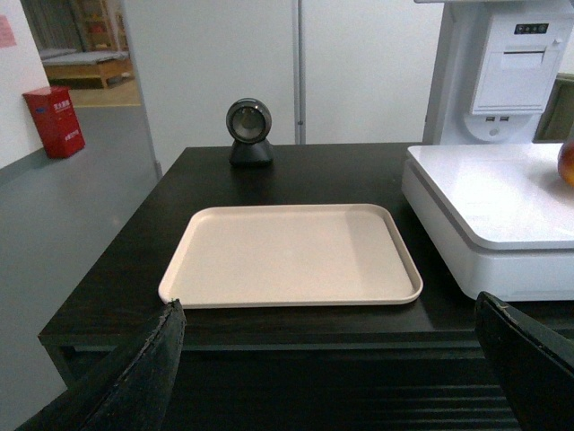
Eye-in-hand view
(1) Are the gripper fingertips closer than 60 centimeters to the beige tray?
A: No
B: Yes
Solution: B
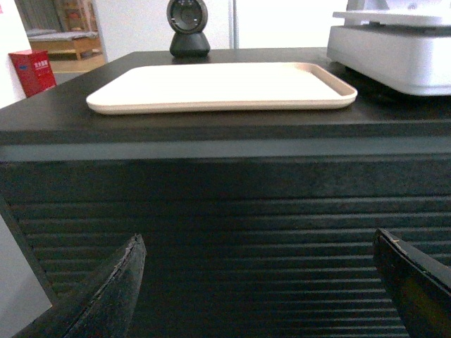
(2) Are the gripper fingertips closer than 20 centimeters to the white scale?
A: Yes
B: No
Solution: B
